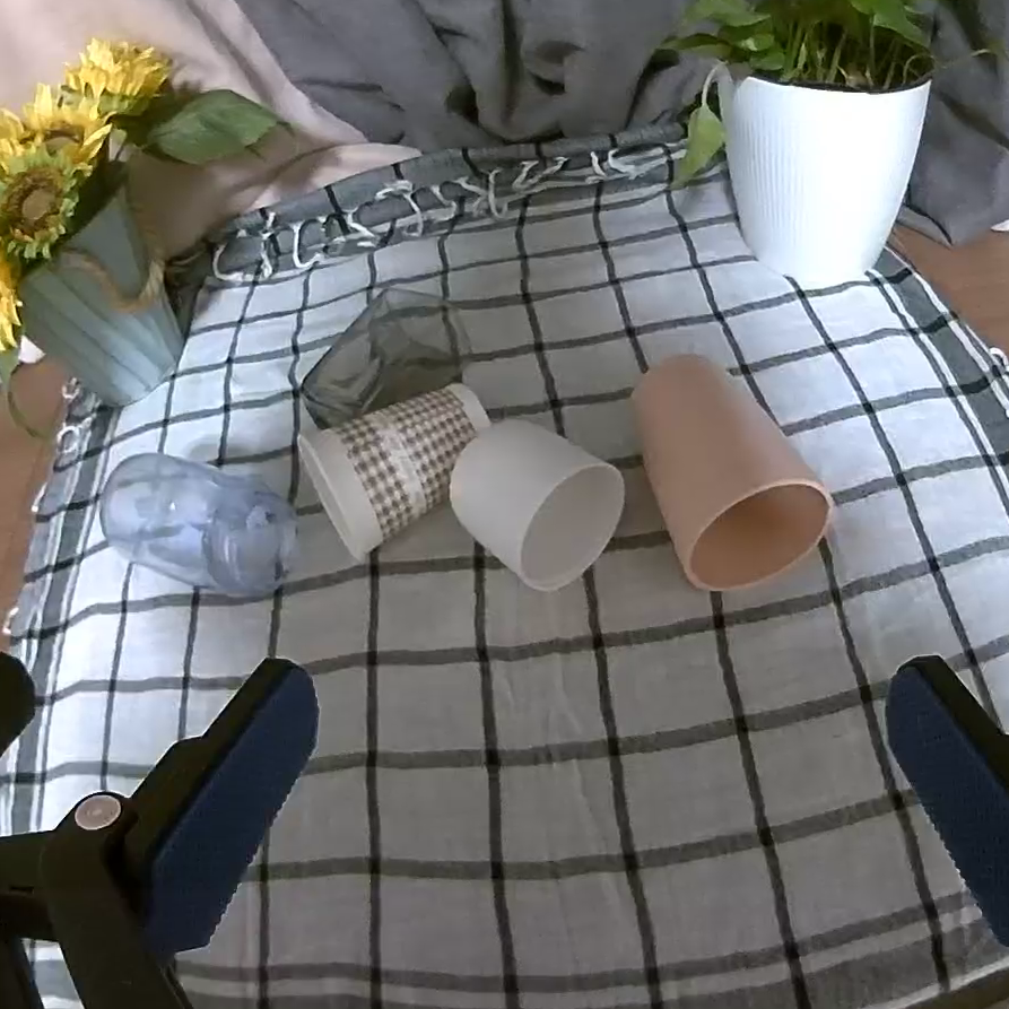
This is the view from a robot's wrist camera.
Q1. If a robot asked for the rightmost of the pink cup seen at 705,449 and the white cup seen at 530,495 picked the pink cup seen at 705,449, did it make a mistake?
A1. No.

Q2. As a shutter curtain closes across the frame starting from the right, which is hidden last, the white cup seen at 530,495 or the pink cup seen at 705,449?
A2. The white cup.

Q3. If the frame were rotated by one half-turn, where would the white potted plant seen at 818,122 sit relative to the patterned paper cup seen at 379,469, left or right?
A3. Left.

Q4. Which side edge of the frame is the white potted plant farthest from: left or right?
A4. Left.

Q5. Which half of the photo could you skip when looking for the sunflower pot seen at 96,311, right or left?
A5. Right.

